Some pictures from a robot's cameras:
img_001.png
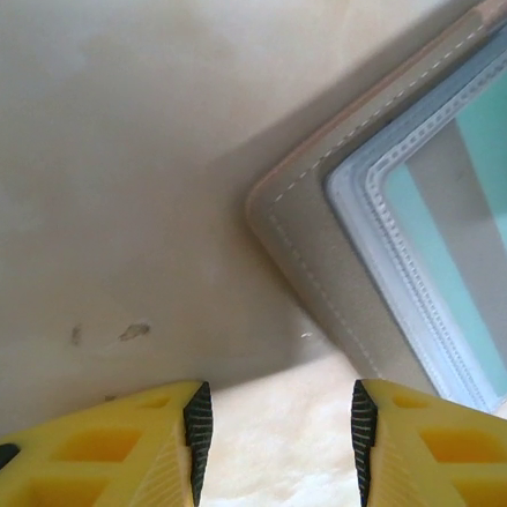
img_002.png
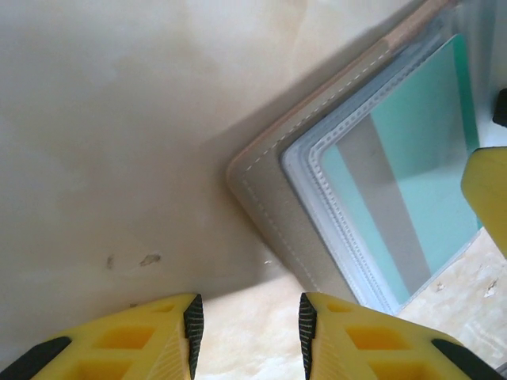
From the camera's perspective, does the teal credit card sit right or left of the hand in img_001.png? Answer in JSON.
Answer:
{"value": "right"}
